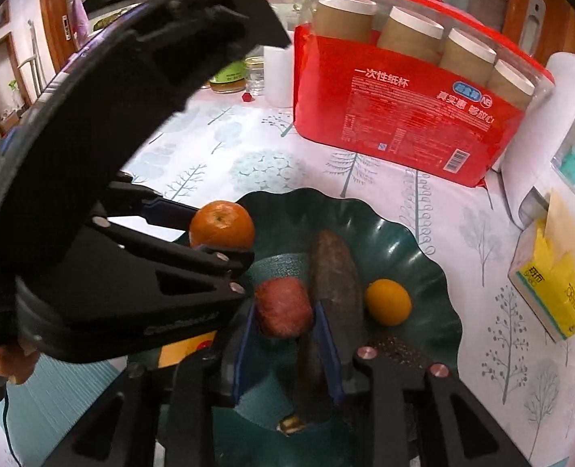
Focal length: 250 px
> Depth to the spot at (x=281, y=454), please.
a: 4.4 inches
b: 21.1 inches
c: 46.3 inches
d: 9.6 inches
a
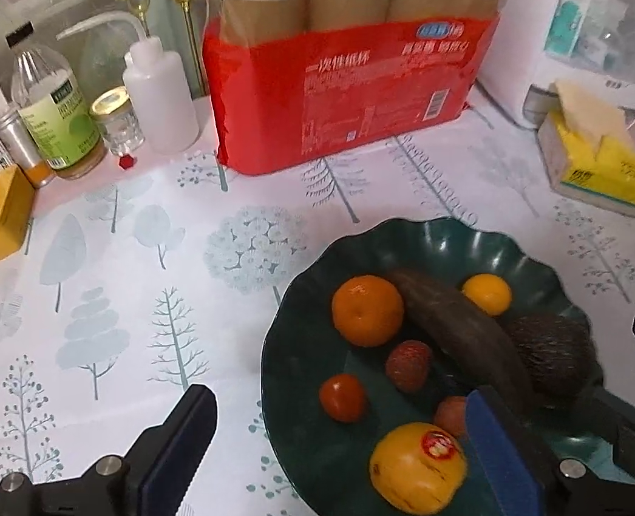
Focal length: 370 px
> Depth to the spot at (x=201, y=107), please.
a: 3.2 inches
b: 5.6 inches
c: 16.8 inches
d: 9.7 inches
c
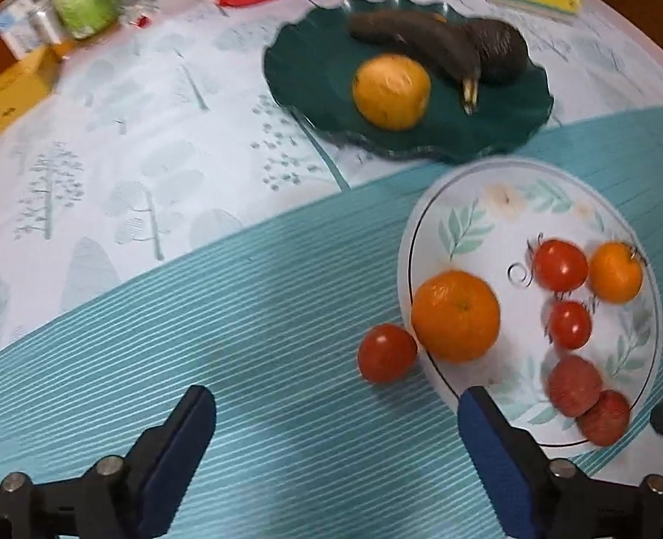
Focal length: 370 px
> Depth to the spot at (x=561, y=428), please.
a: 6.5 inches
b: 1.6 inches
c: 3.2 inches
a
